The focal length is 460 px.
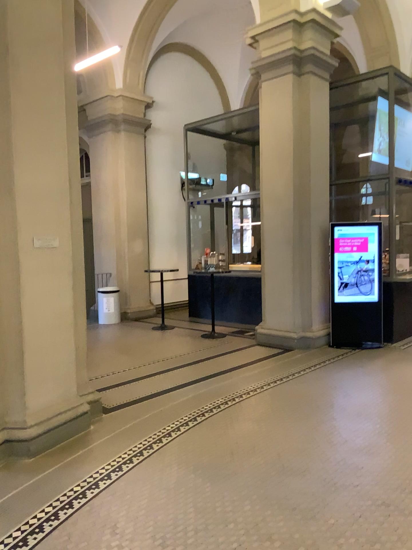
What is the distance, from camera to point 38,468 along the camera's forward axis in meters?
3.15

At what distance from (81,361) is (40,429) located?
681 mm

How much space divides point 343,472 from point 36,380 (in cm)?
232

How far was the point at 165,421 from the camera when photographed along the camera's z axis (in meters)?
3.96

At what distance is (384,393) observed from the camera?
4559mm

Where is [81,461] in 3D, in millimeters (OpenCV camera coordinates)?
(-874, 1363, 3229)

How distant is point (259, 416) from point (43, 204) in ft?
8.35

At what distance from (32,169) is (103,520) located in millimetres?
2462

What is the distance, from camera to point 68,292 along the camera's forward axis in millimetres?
3725

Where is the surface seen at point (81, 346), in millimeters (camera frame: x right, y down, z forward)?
(-1053, 655, 3891)

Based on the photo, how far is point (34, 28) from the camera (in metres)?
3.47

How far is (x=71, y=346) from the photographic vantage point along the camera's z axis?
3.78m

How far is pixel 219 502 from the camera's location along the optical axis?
2693 millimetres

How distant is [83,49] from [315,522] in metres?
4.06

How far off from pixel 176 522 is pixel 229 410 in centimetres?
173

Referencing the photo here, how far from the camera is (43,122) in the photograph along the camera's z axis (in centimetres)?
356

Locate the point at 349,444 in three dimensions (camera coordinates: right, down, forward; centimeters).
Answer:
(108, 132, 342)

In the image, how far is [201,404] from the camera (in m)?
4.38
